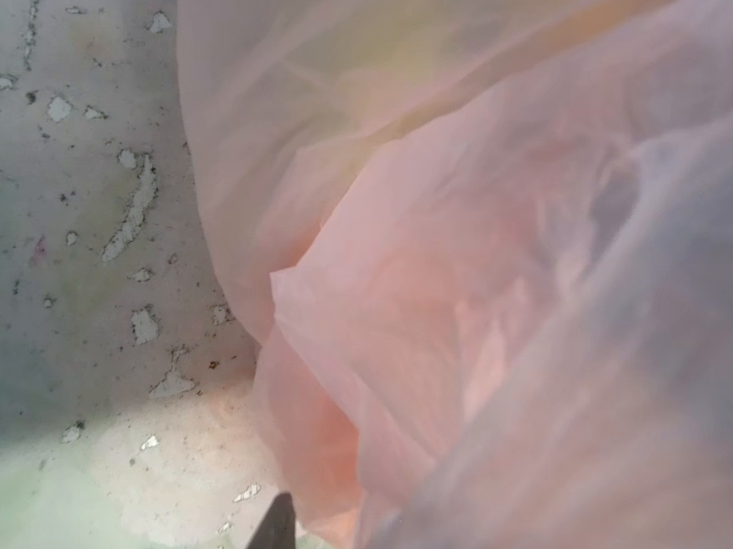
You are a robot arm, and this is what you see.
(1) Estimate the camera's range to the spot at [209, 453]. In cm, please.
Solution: The spot at [209, 453] sits about 17 cm away.
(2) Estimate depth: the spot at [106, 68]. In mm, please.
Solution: Around 152 mm.
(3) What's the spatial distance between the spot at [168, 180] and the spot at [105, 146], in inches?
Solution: Straight line: 1 in.
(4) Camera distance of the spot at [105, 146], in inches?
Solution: Approximately 6 in.
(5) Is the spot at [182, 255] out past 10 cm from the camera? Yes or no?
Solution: yes
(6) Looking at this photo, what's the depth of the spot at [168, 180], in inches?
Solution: Around 6 in.
